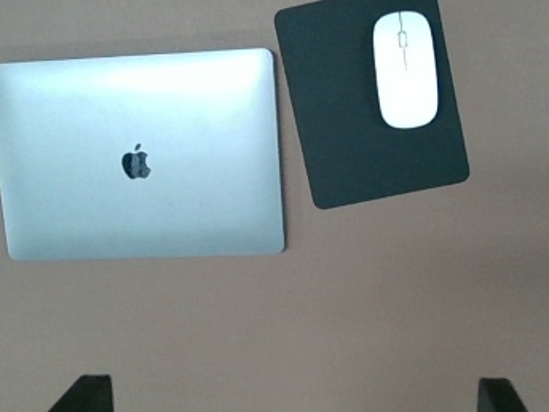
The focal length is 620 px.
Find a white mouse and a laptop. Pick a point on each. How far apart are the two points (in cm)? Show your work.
White mouse: at (404, 48), depth ≈ 59.6 cm
Laptop: at (134, 154), depth ≈ 64.7 cm
Offset in the image plane ≈ 29.4 cm
Depth offset = 64.7 - 59.6 = 5.1 cm
Distance = √(offset in the image plane² + depth offset²) = √(29.4² + 5.1²) = 29.8 cm
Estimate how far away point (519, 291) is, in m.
0.651
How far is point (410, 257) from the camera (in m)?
0.653
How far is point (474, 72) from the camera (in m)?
0.623
